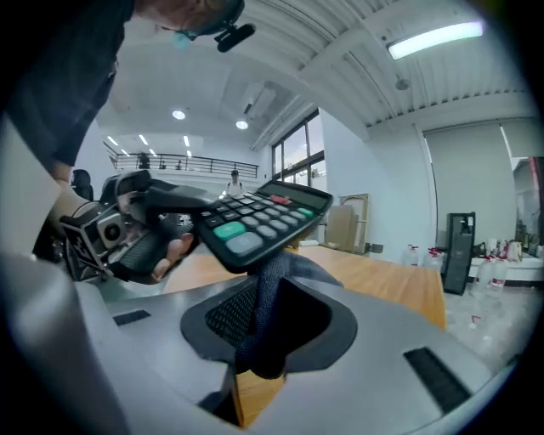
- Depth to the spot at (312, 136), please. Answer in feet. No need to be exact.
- 13 ft
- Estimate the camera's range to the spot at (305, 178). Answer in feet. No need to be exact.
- 15 ft
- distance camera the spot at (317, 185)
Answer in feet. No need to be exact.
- 13 ft
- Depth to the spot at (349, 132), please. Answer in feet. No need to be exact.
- 8 ft
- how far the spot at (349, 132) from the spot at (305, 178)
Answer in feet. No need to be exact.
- 7 ft
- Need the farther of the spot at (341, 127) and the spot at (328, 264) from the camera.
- the spot at (341, 127)
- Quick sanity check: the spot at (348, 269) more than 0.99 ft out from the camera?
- yes
